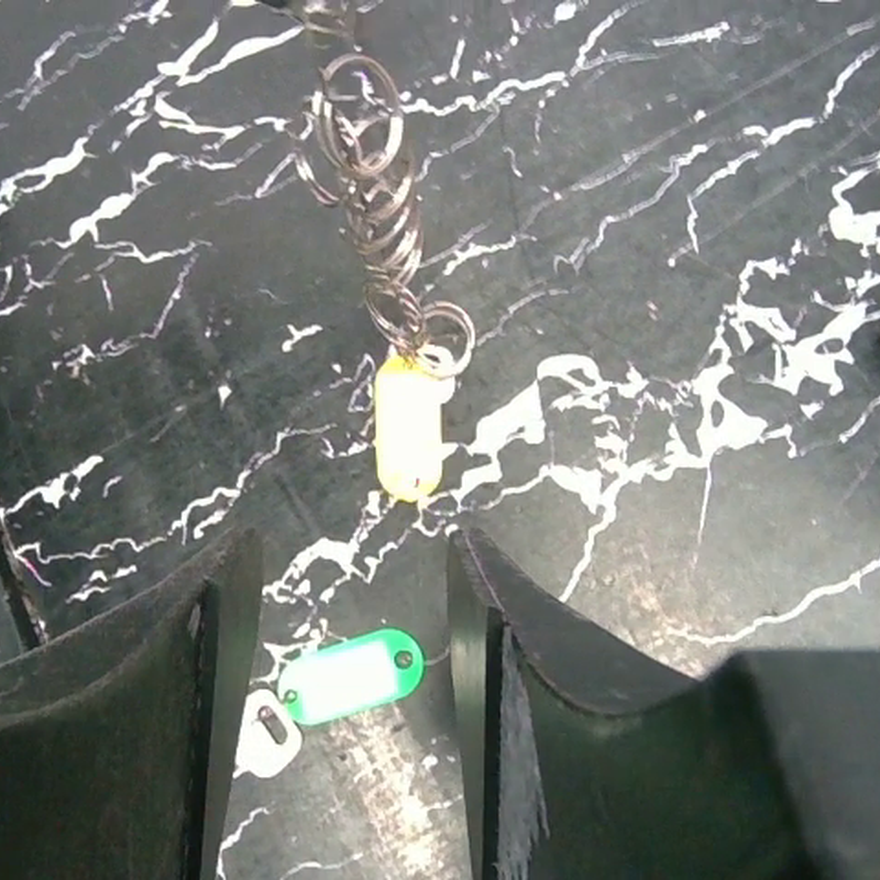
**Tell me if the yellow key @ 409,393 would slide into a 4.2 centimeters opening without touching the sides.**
yes

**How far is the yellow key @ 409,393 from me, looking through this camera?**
27.0 centimeters

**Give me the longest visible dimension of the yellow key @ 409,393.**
4.7 centimeters

